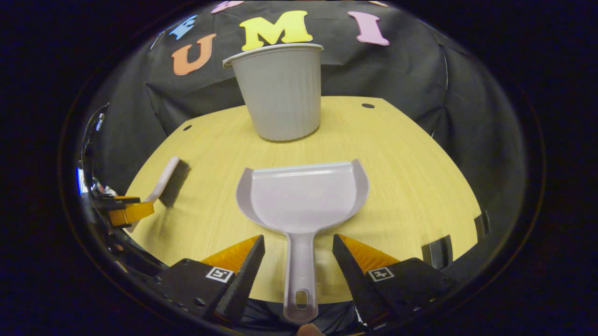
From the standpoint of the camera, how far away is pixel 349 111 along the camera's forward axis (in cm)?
37.2

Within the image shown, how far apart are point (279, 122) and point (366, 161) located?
0.170 metres

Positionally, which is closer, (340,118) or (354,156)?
(354,156)

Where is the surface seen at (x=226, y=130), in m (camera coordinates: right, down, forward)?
(-0.193, -0.165, 0.375)

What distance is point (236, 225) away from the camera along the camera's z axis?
18.5cm

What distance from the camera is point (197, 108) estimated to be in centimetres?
58.9

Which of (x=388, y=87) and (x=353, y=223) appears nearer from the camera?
(x=353, y=223)

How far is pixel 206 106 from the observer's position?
58.4 cm

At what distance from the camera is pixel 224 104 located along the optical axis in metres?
0.587

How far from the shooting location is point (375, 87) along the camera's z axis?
0.483 metres

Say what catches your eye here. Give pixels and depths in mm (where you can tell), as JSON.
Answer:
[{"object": "broom", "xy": [170, 182], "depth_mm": 254}, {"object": "desk", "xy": [411, 186], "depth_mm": 191}, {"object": "grey ribbed garbage bin", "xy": [280, 91], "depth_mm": 201}, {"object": "matching dustpan", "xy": [303, 196]}]

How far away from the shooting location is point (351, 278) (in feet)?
0.241

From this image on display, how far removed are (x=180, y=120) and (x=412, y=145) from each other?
105.1 centimetres

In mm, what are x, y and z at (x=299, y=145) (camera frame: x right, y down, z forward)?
(7, -78, 281)

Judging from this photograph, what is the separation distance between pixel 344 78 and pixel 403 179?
1.807 feet

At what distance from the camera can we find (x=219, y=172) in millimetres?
257

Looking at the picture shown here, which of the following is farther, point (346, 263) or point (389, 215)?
point (389, 215)

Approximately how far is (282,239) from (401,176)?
20.9 cm
